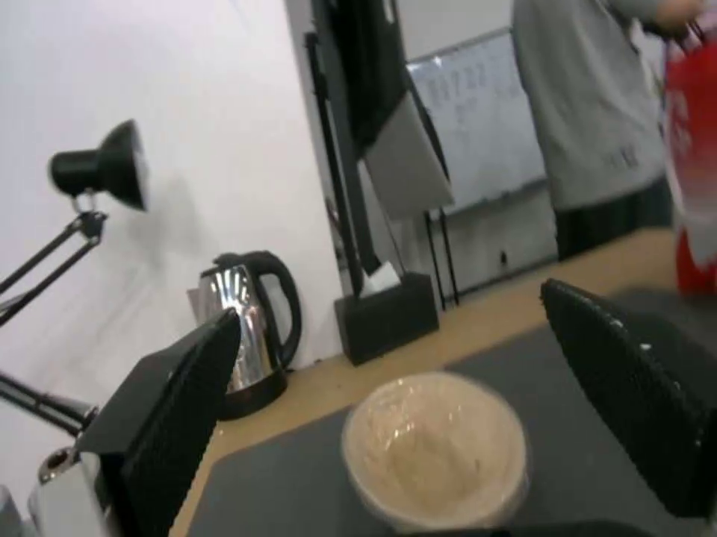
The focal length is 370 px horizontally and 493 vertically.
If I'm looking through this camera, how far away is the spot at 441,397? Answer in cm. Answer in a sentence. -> The distance from the camera to the spot at 441,397 comes out to 38.7 centimetres.
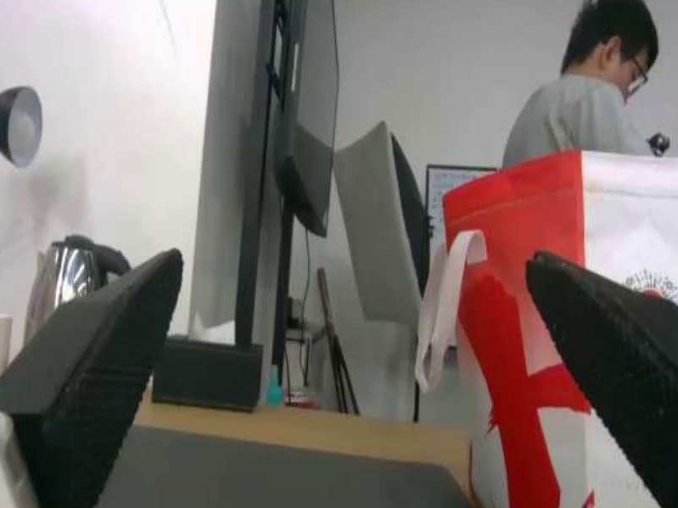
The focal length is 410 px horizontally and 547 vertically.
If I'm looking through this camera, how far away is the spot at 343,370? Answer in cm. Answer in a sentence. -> The distance from the camera to the spot at 343,370 comes out to 272.3 centimetres.
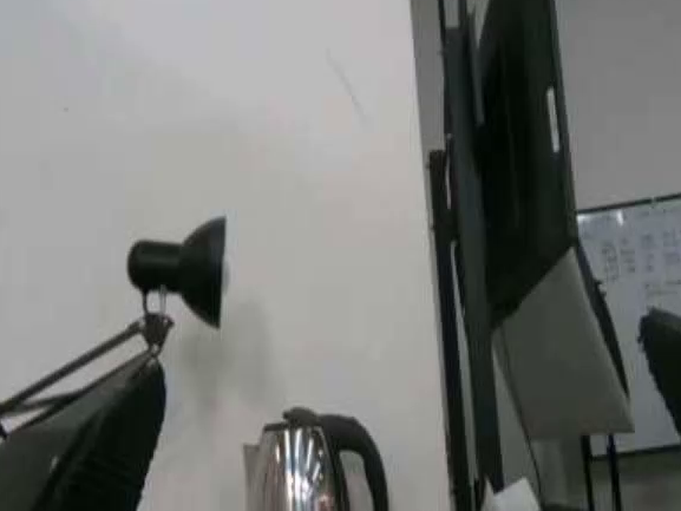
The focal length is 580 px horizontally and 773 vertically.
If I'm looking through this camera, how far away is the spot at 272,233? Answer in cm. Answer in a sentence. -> The distance from the camera to the spot at 272,233 comes out to 98.8 centimetres.
